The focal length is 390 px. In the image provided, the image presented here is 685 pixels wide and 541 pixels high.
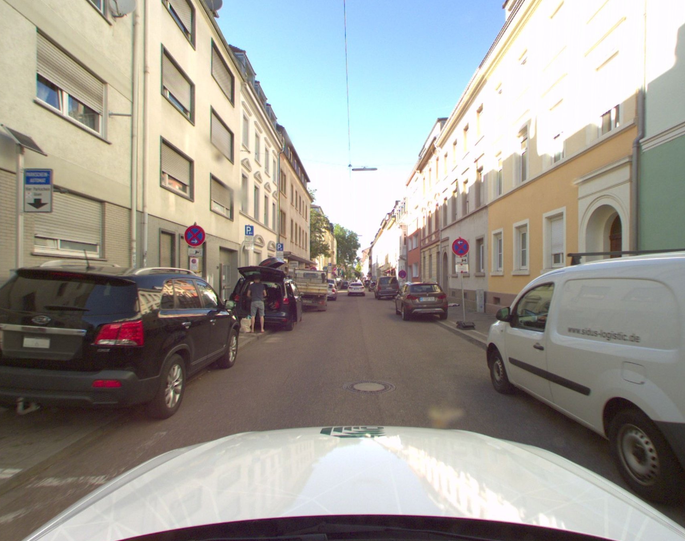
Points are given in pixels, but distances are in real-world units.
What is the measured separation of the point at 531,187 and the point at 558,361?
11.0m

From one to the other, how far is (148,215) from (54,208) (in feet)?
14.4

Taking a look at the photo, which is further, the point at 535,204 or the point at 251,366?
the point at 535,204

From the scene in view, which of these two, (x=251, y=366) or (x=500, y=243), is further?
(x=500, y=243)

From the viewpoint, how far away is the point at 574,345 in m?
3.52

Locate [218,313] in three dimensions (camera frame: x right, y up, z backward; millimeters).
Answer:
(-2013, -691, -6328)

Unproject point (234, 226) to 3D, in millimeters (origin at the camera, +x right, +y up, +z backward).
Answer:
(-5312, 2114, -19172)

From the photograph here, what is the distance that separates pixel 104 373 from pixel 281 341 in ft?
21.3

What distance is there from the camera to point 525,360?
452 centimetres

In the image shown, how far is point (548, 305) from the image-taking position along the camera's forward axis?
4061 millimetres

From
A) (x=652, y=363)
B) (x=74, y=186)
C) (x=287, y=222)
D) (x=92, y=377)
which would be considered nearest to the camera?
(x=652, y=363)

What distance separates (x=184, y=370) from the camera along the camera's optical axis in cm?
483

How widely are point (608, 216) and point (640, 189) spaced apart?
1637 mm

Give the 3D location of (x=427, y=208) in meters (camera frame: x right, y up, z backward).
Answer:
(7.01, 5.01, -32.07)

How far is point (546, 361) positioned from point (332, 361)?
4.12 meters

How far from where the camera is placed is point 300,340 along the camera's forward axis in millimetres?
10182

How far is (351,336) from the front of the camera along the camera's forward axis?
35.0 ft

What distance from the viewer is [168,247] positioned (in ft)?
41.5

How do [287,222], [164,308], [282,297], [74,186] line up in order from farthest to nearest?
1. [287,222]
2. [282,297]
3. [74,186]
4. [164,308]

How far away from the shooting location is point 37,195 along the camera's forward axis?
667cm

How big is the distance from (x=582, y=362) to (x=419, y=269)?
32.1 meters

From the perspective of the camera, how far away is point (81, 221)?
28.7 ft

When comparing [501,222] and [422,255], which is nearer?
[501,222]
